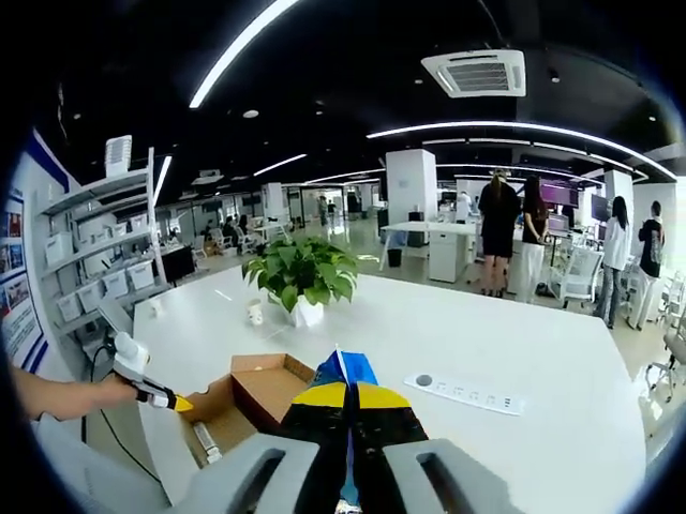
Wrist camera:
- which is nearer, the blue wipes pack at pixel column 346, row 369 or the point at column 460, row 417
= blue wipes pack at pixel column 346, row 369
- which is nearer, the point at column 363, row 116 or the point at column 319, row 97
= point at column 319, row 97
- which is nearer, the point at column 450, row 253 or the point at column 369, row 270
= point at column 450, row 253
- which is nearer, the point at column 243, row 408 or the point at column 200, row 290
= point at column 243, row 408
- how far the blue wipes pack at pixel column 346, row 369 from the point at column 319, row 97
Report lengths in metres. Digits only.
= 3.55
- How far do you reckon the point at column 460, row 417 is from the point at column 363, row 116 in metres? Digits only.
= 4.22
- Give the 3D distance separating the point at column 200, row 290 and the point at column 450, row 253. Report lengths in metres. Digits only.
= 3.03
